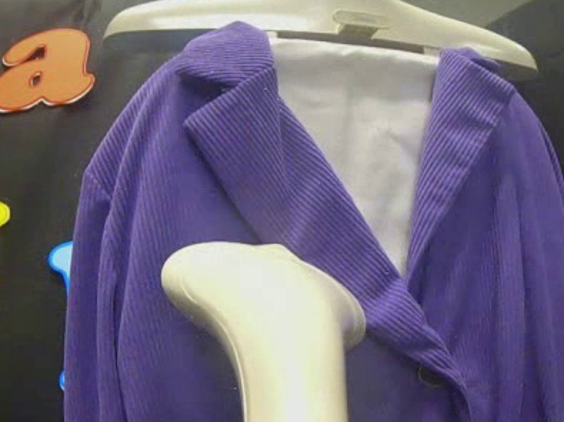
Give the depth of the purple jacket at <500, 332> relative to the camera.
a: 10.7 inches
b: 15.8 inches
c: 4.9 inches
d: 7.3 inches
a
Out of the spot at <70, 308> and the spot at <120, 96>, which one is the farther away?
a: the spot at <70, 308>
b: the spot at <120, 96>
b
Can you tell how far the spot at <222, 93> is from the camera?
a: 20.8 inches
b: 37.4 inches
c: 11.5 inches
c
From the camera, how far is the spot at <549, 49>?
a: 57.1 inches
b: 32.3 inches
c: 100.9 inches
b
